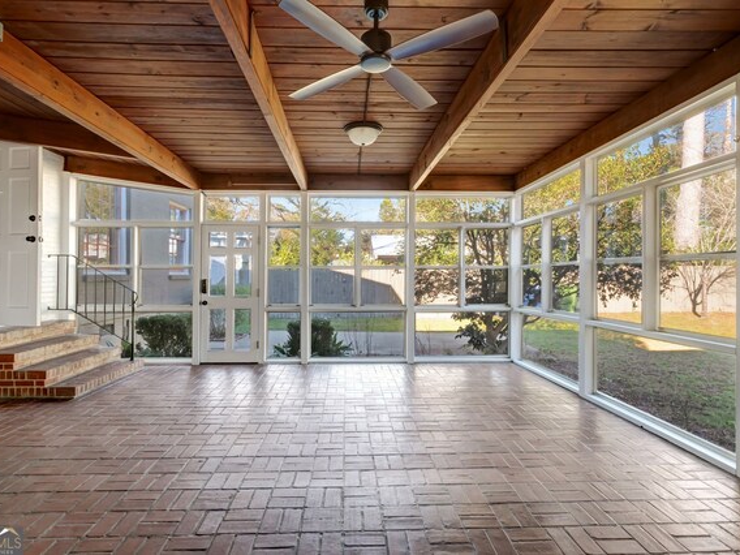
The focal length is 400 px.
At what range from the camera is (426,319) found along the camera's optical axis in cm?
634

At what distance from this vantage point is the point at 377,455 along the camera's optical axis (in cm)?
298

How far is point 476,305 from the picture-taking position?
20.8ft

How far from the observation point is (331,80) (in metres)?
2.65

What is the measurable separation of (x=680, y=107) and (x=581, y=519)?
10.1 feet

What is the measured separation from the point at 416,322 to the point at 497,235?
1878 mm

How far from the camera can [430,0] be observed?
7.62ft

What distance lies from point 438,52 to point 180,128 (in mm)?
2812

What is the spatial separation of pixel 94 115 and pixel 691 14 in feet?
14.5

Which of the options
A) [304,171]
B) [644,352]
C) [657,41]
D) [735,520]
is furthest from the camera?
[304,171]

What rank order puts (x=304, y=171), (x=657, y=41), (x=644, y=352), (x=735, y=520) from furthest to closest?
(x=304, y=171)
(x=644, y=352)
(x=657, y=41)
(x=735, y=520)

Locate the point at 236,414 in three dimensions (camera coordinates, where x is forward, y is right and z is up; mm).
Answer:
(3799, -1276, -1308)

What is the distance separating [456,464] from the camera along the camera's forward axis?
287cm

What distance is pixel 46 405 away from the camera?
12.9 ft

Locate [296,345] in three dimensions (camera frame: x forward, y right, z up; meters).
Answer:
(6.21, -1.15, -1.06)

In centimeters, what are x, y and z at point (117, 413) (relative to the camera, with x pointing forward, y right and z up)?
(378, -242, -130)

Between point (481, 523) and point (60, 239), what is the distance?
248 inches

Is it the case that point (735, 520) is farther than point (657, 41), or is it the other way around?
point (657, 41)

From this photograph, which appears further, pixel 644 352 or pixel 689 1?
pixel 644 352

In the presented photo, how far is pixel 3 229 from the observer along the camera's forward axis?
4773 mm

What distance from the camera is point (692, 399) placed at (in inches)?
134

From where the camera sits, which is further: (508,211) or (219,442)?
(508,211)

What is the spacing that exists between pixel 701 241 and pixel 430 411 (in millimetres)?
2656
